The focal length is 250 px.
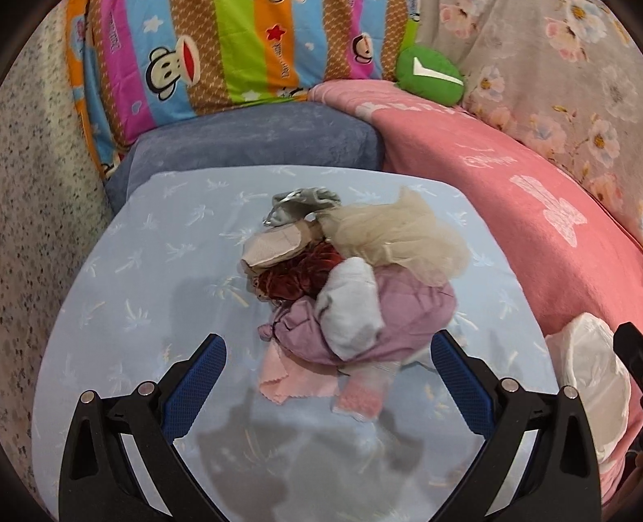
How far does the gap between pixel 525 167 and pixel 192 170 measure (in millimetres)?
883

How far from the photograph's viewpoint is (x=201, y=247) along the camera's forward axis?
297 millimetres

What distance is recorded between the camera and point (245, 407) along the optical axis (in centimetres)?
17.9

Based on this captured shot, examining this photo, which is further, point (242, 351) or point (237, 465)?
point (242, 351)

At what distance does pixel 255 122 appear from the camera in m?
0.670

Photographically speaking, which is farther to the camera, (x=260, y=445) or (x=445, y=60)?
(x=445, y=60)

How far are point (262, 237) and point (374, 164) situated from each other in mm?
614

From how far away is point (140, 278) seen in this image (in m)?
0.258

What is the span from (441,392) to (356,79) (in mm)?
1141

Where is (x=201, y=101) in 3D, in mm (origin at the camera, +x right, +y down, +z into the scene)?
(-411, -539, 654)

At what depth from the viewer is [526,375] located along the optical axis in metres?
0.193

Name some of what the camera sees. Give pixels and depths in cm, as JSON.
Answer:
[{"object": "blue cushion", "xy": [250, 138], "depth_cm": 56.4}, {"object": "light blue table", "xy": [152, 280], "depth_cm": 25.7}]

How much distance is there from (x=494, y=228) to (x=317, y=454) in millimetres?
501

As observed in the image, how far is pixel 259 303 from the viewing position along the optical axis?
0.250 metres

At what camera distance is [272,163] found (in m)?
0.568

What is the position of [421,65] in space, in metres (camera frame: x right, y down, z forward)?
(0.460, -0.919, 0.837)

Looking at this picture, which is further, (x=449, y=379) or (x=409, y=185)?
(x=409, y=185)

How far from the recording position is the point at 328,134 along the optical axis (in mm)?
633
